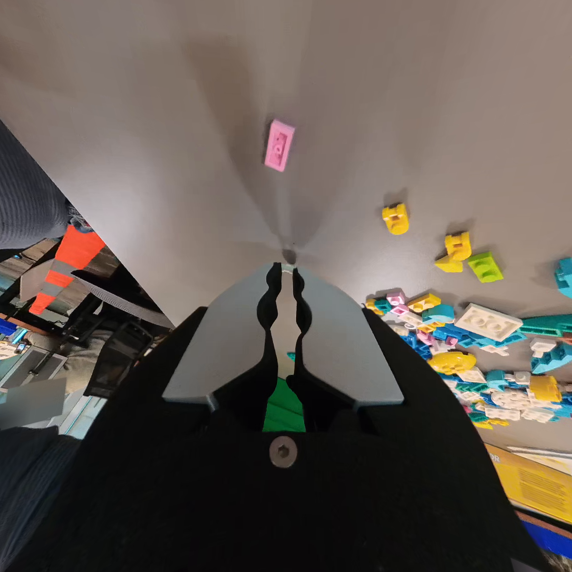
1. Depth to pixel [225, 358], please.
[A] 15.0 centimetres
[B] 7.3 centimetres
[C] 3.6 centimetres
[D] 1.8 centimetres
B
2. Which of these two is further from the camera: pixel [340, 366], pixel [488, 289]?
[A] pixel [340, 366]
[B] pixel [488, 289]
B
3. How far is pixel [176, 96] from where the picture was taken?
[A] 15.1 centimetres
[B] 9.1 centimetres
B
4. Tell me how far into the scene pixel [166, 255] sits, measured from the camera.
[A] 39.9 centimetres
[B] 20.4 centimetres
B
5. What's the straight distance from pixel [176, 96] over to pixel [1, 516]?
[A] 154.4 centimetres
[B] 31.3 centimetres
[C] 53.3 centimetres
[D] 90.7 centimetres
B
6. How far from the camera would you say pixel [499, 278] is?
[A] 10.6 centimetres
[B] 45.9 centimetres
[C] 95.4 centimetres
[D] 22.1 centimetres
A
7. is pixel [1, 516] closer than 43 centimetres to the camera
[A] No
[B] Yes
B
